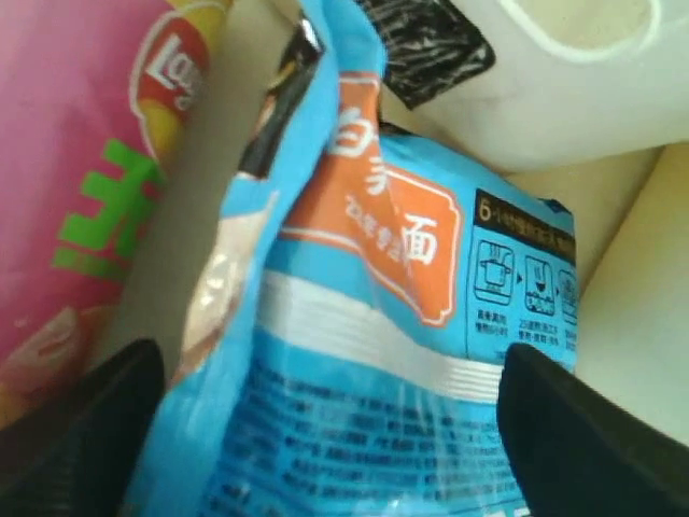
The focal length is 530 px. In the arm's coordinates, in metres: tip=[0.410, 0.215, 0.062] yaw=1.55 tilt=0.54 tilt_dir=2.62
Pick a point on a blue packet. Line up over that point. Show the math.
Blue packet: at (355, 410)
Spot straight below the gripper: (340, 376)
Gap right in the image ≈ -0.005 m, after correcting for the viewing angle (in raw pixels, the point is right of the landing spot)
Gap up in the image ≈ -0.002 m
Image right, in the arm's axes = (cos(yaw), sin(yaw)) = (cos(1.55), sin(1.55)) = (0.021, 1.000)
Image up, in the arm's axes = (-sin(yaw), cos(yaw)) = (-1.000, 0.021)
Move = gap right × image right + gap up × image up = -0.005 × (0.021, 1.000) + (-0.002) × (-1.000, 0.021) = (0.002, -0.005) m
New position = tip + move = (0.410, 0.215) + (0.002, -0.005) = (0.412, 0.210) m
Distance to move = √(0.002² + (-0.005)²) = 0.005 m
Lined up already (within 0.02 m)? 0.005 < 0.02, so yes
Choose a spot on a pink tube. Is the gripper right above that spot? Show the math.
Pink tube: at (74, 161)
Spot straight below the gripper: (340, 376)
Gap right in the image ≈ -0.058 m
Gap up in the image ≈ 0.046 m
Image right, in the arm's axes = (cos(yaw), sin(yaw)) = (cos(1.55), sin(1.55)) = (0.021, 1.000)
Image up, in the arm's axes = (-sin(yaw), cos(yaw)) = (-1.000, 0.021)
Move = gap right × image right + gap up × image up = -0.058 × (0.021, 1.000) + 0.046 × (-1.000, 0.021) = (-0.047, -0.057) m
New position = tip + move = (0.410, 0.215) + (-0.047, -0.057) = (0.363, 0.158) m
Distance to move = √((-0.047)² + (-0.057)²) = 0.074 m
Lined up (within 0.02 m)? 0.074 ≥ 0.02, so no
